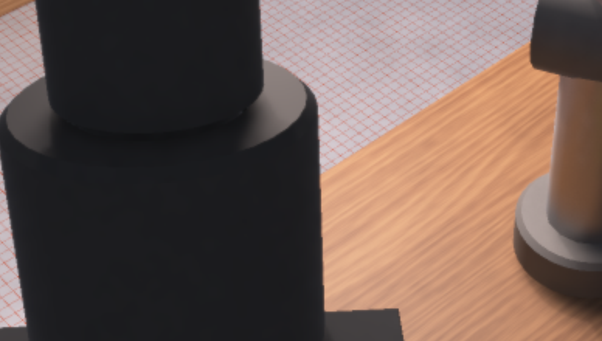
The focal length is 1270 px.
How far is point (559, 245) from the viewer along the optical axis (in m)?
0.83

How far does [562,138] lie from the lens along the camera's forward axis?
0.79 metres

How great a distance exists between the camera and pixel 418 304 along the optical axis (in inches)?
33.38

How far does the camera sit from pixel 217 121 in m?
0.25

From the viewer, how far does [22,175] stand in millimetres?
248
